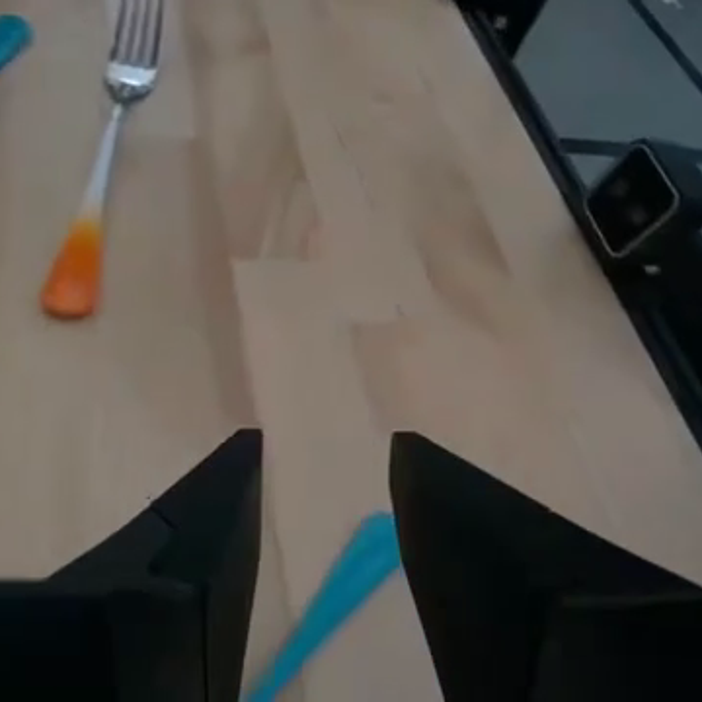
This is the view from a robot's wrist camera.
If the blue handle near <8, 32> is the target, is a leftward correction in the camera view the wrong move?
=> No
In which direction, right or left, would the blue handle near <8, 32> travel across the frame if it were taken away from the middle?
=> Left
